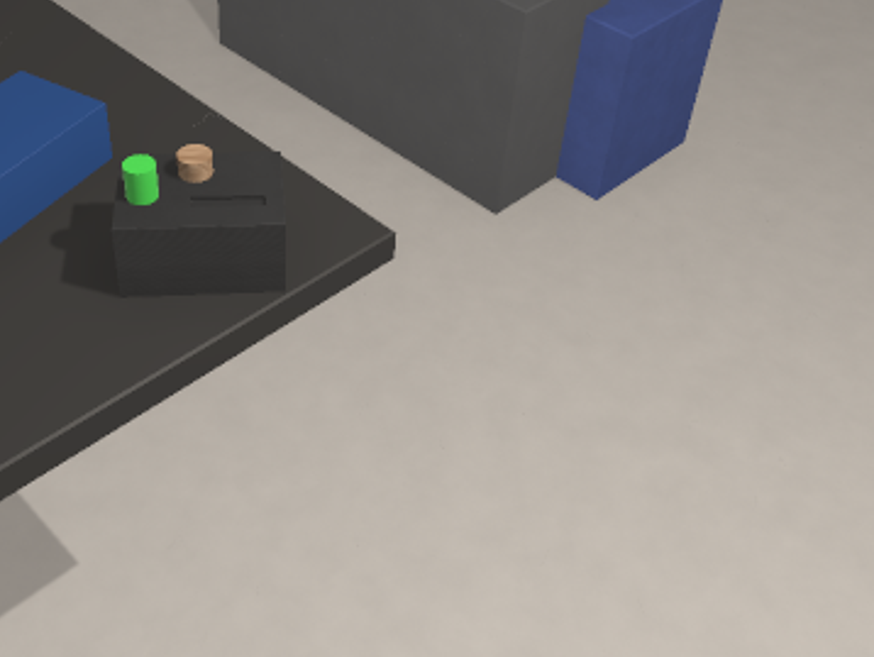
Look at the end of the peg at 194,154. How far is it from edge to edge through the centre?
around 2.5 centimeters
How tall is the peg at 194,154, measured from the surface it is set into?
around 1.6 centimeters
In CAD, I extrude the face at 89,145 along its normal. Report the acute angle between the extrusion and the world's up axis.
around 90°
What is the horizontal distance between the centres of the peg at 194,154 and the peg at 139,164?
around 4.5 centimeters
